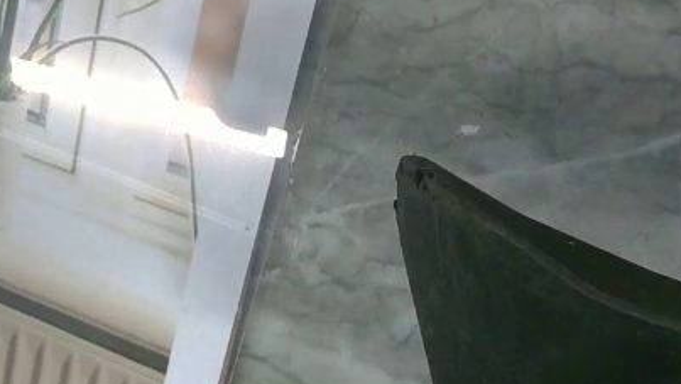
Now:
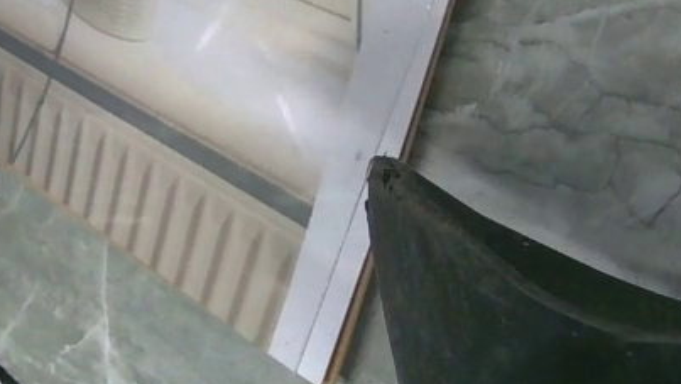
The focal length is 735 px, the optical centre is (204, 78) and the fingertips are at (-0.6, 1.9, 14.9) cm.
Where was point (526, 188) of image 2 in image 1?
[321, 326]
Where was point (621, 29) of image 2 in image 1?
[373, 217]
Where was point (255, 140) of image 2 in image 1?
[112, 307]
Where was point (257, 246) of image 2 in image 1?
out of view
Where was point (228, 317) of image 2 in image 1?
out of view
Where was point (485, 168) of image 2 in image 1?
[291, 314]
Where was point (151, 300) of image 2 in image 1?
out of view
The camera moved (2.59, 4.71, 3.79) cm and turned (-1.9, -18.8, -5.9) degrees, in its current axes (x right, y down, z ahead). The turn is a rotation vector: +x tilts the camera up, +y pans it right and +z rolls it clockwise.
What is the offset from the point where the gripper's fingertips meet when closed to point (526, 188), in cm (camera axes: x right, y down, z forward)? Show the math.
Same point in image 1: (321, 326)
Lens distortion: small
Without the rotation = (321, 326) rotated by (1.9, 18.8, 5.9) degrees = (559, 349)
Shift in y = 349 - 188 = 161 px
Pixels from centre = 349 - 78 = 271 px
Depth = (focal length · move down - pixels from centre · move ahead) / shift = (735 · 4.71 - 271 · 3.79) / 161 = (3461.85 - 1027.09) / 161 = 2434.76 / 161 = 15.1 cm
Right of the camera = (x - centre x) · depth / focal length = (526 - 204) · 15.1 / 735 = 6.6 cm
Down from the camera = (y - centre y) · depth / focal length = (188 - 78) · 15.1 / 735 = 2.3 cm
From the fingertips = (right, down, depth) - fingertips = (6.6, 2.3, 15.1) - (-0.6, 1.9, 14.9) = (7.2, 0.4, 0.2) cm
Is that point where the fingertips would close? no
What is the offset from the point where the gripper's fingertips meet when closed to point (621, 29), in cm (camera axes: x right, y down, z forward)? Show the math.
Same point in image 1: (373, 217)
Lens distortion: small
Without the rotation = (373, 217) rotated by (1.9, 18.8, 5.9) degrees = (639, 242)
Shift in y = 242 - 29 = 213 px
Pixels from centre = 242 - 78 = 164 px
Depth = (focal length · move down - pixels from centre · move ahead) / shift = (735 · 4.71 - 164 · 3.79) / 213 = (3461.85 - 621.56) / 213 = 2840.29 / 213 = 13.3 cm
Right of the camera = (x - centre x) · depth / focal length = (621 - 204) · 13.3 / 735 = 7.5 cm
Down from the camera = (y - centre y) · depth / focal length = (29 - 78) · 13.3 / 735 = -0.9 cm
From the fingertips = (right, down, depth) - fingertips = (7.5, -0.9, 13.3) - (-0.6, 1.9, 14.9) = (8.1, -2.8, -1.6) cm
Is that point where the fingertips would close? no
